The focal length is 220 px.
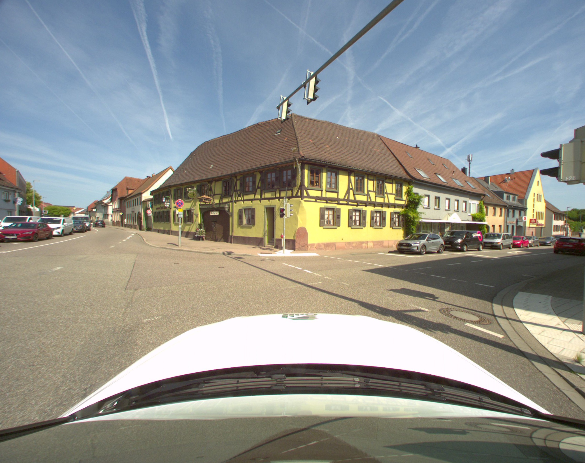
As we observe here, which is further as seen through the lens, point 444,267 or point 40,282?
point 444,267

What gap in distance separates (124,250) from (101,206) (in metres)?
78.8

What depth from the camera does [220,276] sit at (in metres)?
7.01

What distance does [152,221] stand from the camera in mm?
32711

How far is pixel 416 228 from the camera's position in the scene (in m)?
21.5

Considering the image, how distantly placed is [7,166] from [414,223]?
61765 millimetres

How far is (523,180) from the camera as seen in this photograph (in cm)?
4365

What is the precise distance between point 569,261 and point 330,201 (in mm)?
16181

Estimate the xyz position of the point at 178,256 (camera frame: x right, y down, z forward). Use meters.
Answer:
(-6.19, 1.38, 11.50)

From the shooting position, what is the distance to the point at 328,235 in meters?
16.7

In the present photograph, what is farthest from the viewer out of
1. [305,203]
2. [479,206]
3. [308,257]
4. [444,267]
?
[479,206]

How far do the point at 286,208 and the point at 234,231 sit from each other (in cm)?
808

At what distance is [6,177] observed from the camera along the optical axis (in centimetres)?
3162

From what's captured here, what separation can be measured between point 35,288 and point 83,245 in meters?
12.9

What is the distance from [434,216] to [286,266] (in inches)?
807

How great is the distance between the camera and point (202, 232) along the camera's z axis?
24728mm

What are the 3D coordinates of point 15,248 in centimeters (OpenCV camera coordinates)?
(-1584, 103, 1236)

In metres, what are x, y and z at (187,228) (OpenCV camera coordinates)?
(-12.14, -0.20, 24.30)

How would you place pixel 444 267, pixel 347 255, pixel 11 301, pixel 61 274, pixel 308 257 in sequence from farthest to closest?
pixel 347 255 → pixel 308 257 → pixel 444 267 → pixel 61 274 → pixel 11 301

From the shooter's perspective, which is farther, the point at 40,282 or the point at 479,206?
the point at 479,206

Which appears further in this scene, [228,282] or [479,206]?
[479,206]

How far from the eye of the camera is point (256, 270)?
8193 mm

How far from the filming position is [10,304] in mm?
4091
